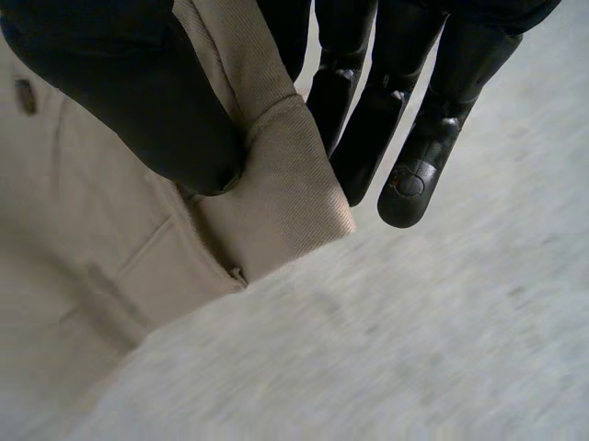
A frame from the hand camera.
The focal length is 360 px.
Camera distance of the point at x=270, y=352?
48.5 cm

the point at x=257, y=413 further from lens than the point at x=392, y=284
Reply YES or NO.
NO

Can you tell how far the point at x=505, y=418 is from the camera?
52.5 cm

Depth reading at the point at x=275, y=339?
49.1 cm

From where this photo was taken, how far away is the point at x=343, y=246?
55.3 cm

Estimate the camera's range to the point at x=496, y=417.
52.2 cm

